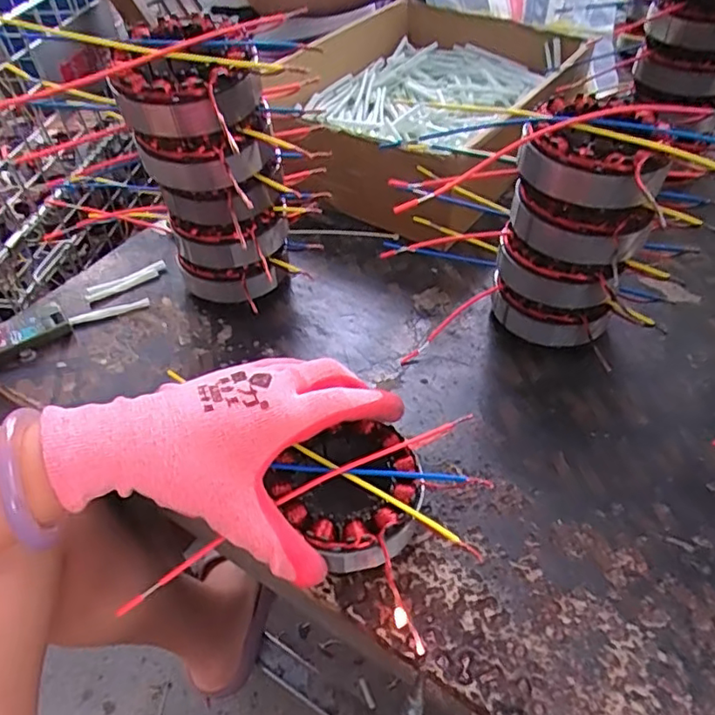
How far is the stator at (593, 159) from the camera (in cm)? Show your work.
Opposite edges: (541, 106), (668, 173)
Real size: about 8.5 cm
Size in pixels = sqrt((668 - 541)^2 + (173 - 106)^2) = 144 px
Focal length: about 590 px
Distance = focal length * real size / size in pixels = 590 * 8.5 / 144 = 34.8 cm
